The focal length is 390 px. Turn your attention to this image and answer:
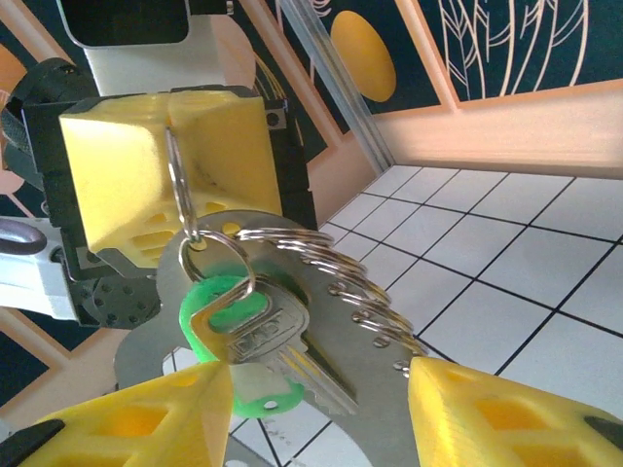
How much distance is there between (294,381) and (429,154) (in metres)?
0.725

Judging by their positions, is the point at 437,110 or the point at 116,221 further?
the point at 437,110

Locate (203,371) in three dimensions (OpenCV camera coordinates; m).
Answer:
(-0.023, 0.029, 0.082)

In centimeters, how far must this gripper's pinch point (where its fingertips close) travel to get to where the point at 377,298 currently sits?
2.4

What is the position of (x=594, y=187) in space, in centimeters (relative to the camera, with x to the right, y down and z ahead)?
(34.2, -6.1, 45.9)

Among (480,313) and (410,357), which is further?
(480,313)

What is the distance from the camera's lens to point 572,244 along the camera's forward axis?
1.352 ft

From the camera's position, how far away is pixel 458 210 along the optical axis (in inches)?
22.93

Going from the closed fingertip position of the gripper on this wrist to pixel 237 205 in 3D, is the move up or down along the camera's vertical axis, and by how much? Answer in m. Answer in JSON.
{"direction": "up", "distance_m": 0.042}

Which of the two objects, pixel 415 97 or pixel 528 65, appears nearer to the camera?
pixel 528 65

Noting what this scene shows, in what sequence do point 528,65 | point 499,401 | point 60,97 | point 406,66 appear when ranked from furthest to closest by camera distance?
point 406,66 > point 528,65 > point 60,97 > point 499,401

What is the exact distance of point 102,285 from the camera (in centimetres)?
23.4

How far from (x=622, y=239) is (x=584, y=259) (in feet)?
0.130

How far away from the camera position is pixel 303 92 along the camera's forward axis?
80.2 centimetres

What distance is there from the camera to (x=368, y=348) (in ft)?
0.323

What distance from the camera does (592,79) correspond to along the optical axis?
42.3cm

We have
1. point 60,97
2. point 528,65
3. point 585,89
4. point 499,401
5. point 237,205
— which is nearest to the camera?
point 499,401

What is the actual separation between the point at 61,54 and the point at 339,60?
0.498m

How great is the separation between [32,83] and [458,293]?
433 mm

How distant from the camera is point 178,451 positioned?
0.061 metres

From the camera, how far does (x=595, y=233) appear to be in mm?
407

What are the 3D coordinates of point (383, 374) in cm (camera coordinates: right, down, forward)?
(1.9, 3.6, 10.1)

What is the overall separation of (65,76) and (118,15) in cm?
9.8

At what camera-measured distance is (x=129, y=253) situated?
10.0 cm

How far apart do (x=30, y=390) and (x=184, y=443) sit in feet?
2.780

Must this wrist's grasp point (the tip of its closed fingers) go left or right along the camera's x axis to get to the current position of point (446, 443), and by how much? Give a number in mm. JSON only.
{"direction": "right", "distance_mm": 22}

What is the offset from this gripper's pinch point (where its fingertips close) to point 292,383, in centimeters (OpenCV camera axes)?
(-0.7, 0.6, 1.2)
